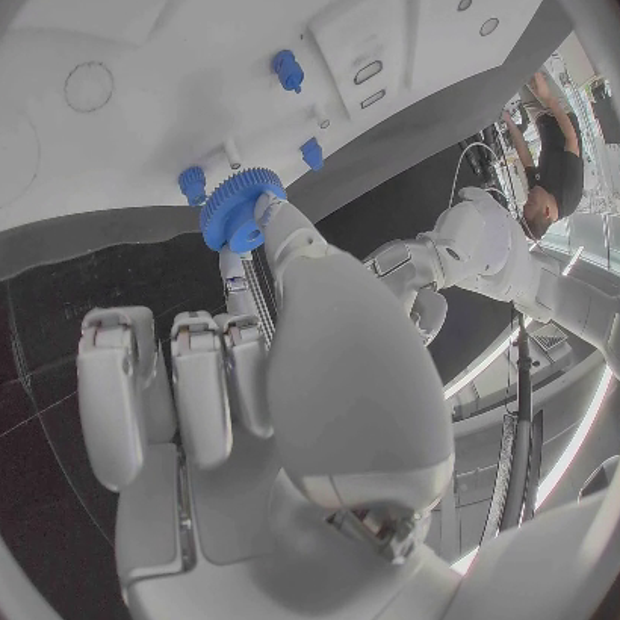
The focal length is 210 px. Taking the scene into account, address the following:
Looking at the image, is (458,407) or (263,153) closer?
(263,153)

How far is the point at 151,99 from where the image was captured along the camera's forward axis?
59 millimetres

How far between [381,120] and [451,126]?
0.256 meters

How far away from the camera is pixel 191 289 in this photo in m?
0.641

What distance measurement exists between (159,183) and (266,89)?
0.100 meters

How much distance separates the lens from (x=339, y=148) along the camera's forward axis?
0.773ft

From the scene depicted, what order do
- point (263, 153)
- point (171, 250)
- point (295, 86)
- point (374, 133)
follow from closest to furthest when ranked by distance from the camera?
point (295, 86) → point (263, 153) → point (374, 133) → point (171, 250)

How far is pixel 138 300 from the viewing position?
49.1 centimetres

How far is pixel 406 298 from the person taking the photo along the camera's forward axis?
23.6 cm

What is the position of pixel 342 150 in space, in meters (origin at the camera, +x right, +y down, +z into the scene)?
(0.048, -0.175, 0.247)

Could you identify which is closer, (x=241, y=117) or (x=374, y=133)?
(x=241, y=117)

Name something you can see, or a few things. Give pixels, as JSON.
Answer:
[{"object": "gear", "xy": [242, 207]}]

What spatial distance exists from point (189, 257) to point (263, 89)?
2.187ft

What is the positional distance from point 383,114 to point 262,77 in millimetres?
163

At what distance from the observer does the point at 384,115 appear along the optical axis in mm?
190

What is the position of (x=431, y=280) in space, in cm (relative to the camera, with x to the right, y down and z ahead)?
(14.9, -2.6, 22.5)

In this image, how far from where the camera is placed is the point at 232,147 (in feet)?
0.423

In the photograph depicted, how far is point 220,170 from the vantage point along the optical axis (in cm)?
15.5
